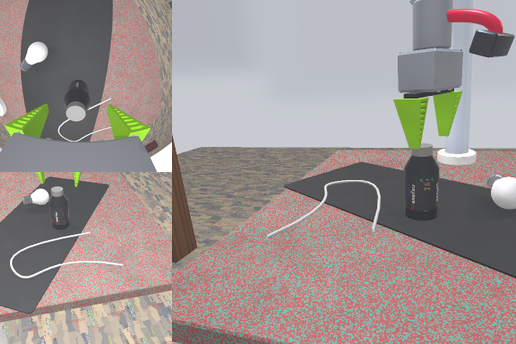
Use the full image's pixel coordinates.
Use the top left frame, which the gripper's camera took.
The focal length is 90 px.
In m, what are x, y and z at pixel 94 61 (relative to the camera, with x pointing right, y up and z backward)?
(0.022, 0.059, -0.211)

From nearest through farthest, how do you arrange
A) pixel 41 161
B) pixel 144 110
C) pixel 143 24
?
pixel 41 161
pixel 143 24
pixel 144 110

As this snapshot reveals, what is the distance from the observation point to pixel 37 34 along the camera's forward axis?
0.179 metres

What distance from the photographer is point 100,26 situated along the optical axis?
183 millimetres

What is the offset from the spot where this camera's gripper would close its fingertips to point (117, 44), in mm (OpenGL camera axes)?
(91, 134, -81)

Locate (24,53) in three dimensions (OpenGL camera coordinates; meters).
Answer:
(-0.162, 0.088, -0.192)

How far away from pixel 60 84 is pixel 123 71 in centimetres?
16.9

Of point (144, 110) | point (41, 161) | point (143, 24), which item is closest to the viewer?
point (41, 161)

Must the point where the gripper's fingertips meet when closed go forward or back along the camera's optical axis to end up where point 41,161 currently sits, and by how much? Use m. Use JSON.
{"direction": "back", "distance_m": 0.091}

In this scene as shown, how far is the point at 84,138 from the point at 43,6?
1.458ft

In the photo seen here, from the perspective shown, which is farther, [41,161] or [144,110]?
[144,110]

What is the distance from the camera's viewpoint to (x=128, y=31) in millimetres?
189

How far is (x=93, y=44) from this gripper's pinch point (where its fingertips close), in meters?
0.153

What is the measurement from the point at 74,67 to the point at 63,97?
86 mm

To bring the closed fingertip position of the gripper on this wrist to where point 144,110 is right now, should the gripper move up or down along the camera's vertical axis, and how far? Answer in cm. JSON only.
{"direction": "down", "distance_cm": 5.7}

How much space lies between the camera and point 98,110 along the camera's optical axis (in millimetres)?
256

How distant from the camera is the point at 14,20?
0.155 metres

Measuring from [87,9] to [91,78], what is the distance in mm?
178

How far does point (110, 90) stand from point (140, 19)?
22.8cm

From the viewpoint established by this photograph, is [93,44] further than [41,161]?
Yes

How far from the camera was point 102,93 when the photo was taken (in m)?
0.239

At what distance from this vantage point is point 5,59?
0.192 meters

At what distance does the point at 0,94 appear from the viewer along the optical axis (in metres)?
0.228

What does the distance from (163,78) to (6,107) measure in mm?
1964

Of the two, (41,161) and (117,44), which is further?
(117,44)

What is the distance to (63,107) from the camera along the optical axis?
24.8cm

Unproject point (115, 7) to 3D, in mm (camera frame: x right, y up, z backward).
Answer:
(84, 205, -166)
